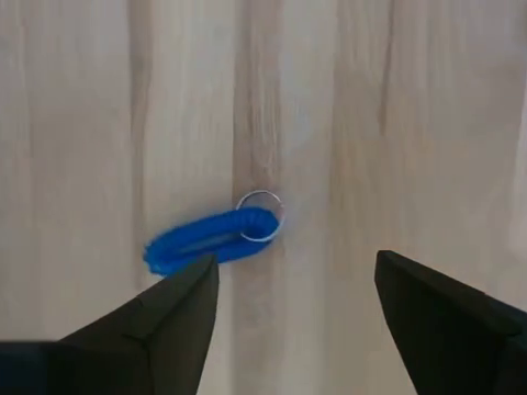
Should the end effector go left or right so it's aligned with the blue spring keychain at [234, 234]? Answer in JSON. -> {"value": "left"}
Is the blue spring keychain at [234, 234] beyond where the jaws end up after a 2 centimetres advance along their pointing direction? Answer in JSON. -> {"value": true}
